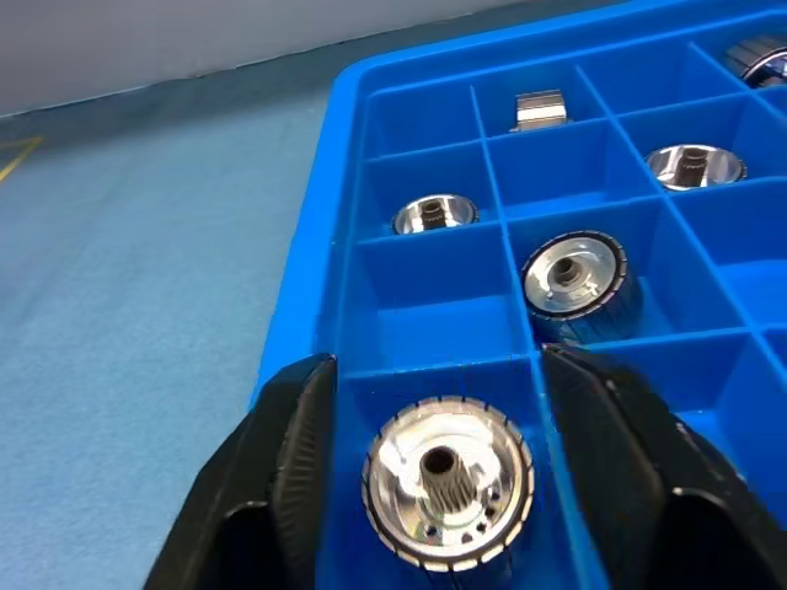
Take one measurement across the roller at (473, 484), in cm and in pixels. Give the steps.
Physical span ≈ 4.1 cm
Endpoints: (363, 484), (533, 484)
Span in pixels = 533 - 363 = 170 px
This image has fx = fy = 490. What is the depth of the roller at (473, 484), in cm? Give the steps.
Depth = focal length × physical span / span in pixels = 490 × 4.1 / 170 = 11.8 cm
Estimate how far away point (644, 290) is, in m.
0.169
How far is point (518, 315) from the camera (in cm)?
14.2
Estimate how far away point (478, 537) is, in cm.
10.7
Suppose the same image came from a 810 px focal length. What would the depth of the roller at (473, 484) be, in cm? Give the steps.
Depth = focal length × physical span / span in pixels = 810 × 4.1 / 170 = 19.5 cm
